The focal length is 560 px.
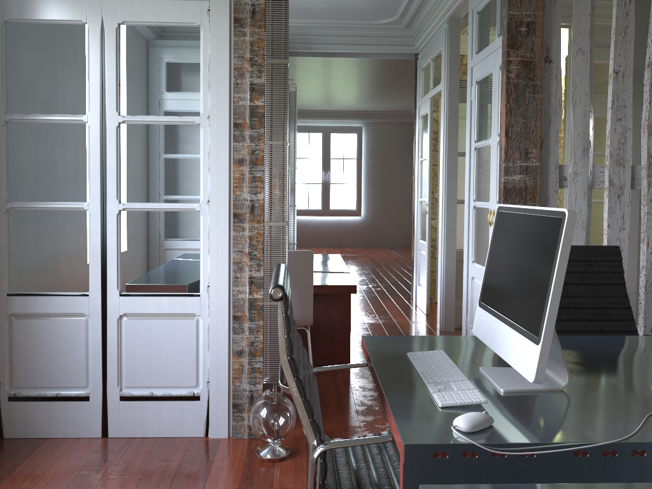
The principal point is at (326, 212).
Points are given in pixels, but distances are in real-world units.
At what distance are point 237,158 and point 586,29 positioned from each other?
1.83 m

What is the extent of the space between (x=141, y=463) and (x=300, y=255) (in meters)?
1.29

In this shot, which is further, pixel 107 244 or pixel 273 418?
pixel 107 244

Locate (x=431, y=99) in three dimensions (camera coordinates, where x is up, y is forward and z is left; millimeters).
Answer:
(1142, 5681, -1062)

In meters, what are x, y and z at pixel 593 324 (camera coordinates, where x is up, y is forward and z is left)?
(-0.48, 2.41, -1.14)

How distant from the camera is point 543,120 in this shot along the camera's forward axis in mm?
2780

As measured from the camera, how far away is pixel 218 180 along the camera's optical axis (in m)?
2.79

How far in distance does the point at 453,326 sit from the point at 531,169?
2640mm

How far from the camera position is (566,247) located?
1.30m

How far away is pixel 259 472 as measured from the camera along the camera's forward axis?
2.51m

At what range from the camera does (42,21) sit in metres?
2.75

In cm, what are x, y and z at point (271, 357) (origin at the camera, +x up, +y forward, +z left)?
(-72, 280, 27)

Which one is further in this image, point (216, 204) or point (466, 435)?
point (216, 204)

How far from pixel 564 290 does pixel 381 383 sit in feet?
4.23

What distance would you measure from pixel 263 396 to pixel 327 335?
1.41 meters

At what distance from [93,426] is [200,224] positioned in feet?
3.77

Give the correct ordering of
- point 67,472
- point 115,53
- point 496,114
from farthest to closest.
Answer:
point 496,114, point 115,53, point 67,472

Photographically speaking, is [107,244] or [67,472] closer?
[67,472]

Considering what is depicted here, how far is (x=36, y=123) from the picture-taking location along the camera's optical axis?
9.10 ft

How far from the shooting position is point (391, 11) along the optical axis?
547cm

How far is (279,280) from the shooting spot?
4.73 ft

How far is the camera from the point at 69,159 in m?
2.79

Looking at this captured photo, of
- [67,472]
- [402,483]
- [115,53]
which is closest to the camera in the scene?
[402,483]
